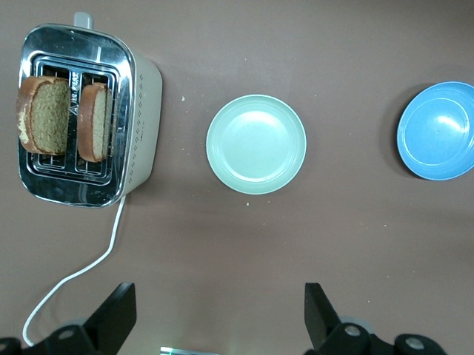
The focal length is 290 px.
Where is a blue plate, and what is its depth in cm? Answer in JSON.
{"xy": [439, 131], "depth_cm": 59.4}
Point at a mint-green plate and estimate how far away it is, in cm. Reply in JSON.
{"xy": [255, 144], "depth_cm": 58.7}
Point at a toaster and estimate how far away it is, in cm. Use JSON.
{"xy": [141, 89], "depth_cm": 43.0}
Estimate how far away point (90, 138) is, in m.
0.365
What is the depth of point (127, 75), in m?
0.389
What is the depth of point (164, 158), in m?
0.593
